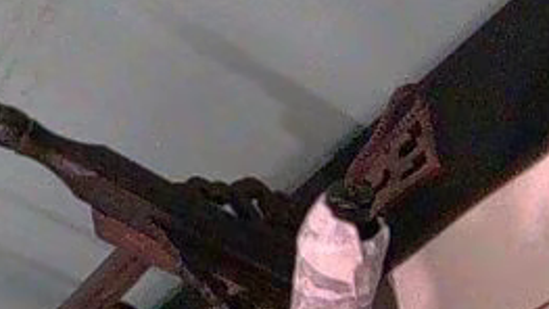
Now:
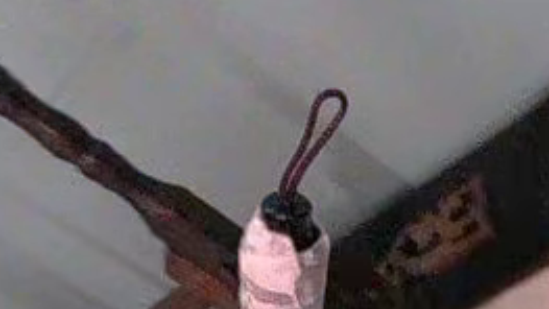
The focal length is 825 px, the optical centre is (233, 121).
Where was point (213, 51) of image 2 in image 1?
[142, 8]
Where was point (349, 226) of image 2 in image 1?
[304, 173]
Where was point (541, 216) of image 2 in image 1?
[486, 140]
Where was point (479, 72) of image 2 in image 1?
[415, 1]
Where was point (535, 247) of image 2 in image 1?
[481, 172]
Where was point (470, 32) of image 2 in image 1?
out of view
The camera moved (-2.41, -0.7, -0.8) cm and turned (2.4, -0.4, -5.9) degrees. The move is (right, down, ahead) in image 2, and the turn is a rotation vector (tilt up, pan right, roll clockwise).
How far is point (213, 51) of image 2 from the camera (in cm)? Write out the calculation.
Match in image 1: (142, 8)
Lens distortion: small
With the camera's turn undone = (142, 8) rotated by (-2.4, 0.4, 5.9) degrees = (159, 35)
Disparity in x = 159 − 213 = -54 px
Pixels from centre = 159 − 233 = -74 px
Depth = (focal length × move right − pixels from centre × move ahead) / disparity = (825 × (-2.41) − (-74) × (-0.8)) / (-54) = (-1988.25 − 59.2) / (-54) = -2047.45 / (-54) = 37.9 cm
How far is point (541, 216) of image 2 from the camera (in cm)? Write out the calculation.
Match in image 1: (486, 140)
Lens distortion: small
With the camera's turn undone = (486, 140) rotated by (-2.4, 0.4, 5.9) degrees = (488, 201)
Disparity in x = 488 − 541 = -53 px
Pixels from centre = 488 − 233 = 255 px
Depth = (focal length × move right − pixels from centre × move ahead) / disparity = (825 × (-2.41) − 255 × (-0.8)) / (-53) = (-1988.25 − (-204)) / (-53) = -1784.25 / (-53) = 33.7 cm
